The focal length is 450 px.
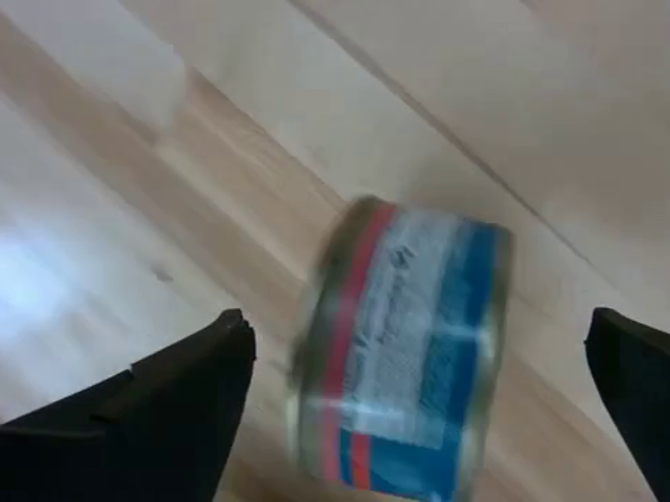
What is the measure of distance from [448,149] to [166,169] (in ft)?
0.418

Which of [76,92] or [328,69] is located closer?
[328,69]

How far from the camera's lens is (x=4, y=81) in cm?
23.4

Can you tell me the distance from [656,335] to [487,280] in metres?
0.035

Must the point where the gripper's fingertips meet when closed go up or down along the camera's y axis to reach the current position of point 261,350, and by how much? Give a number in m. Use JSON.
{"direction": "down", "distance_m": 0.029}

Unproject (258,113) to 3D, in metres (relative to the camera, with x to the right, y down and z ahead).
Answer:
(-0.029, -0.053, 0.177)

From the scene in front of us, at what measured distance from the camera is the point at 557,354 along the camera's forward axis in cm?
15.8

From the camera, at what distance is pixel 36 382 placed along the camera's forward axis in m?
0.341

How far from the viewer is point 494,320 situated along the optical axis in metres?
0.094

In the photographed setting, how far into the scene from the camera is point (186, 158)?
7.92 inches

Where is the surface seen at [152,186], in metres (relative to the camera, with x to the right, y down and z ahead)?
(-0.083, -0.030, 0.217)

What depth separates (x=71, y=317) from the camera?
0.289 m

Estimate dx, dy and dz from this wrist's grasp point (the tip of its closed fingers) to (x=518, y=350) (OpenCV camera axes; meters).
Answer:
(0.049, 0.018, 0.057)

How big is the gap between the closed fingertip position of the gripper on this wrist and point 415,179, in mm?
69

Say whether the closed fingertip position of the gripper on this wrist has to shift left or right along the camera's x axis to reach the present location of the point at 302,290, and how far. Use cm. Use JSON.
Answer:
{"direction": "left", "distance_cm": 3.5}

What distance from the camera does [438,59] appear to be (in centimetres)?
14.0

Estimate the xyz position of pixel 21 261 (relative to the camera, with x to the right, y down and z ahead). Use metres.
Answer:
(-0.188, 0.006, 0.289)

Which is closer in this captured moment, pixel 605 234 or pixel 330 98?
pixel 605 234

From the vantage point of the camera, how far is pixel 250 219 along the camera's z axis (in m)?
0.198

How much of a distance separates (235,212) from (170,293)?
0.068m

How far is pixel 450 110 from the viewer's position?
144mm

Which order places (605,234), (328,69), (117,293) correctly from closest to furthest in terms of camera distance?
(605,234) → (328,69) → (117,293)

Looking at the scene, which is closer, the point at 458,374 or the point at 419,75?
the point at 458,374

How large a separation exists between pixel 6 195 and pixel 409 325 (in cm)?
26.9

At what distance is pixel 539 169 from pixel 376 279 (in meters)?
0.074

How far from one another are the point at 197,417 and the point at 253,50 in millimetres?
135

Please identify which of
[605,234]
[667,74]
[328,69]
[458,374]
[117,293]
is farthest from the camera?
[117,293]
